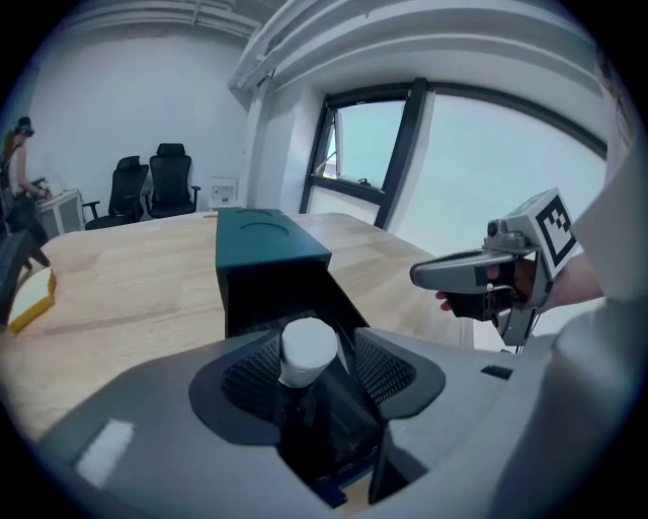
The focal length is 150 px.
From the camera's point of view, which is nearer: the cap @ (307,345) or pixel (289,164)? Answer in a sentence.
That would be the cap @ (307,345).
From the camera's point of view, which is nearer: pixel (362,194) or pixel (319,240)? Answer in a sentence.
That would be pixel (319,240).
From the camera's point of view, which is nearer: pixel (316,314) or pixel (454,225)? Answer in a sentence.
That would be pixel (316,314).
From the camera's point of view, which is nearer: pixel (247,143) or pixel (294,229)? Answer in a sentence.
That would be pixel (294,229).
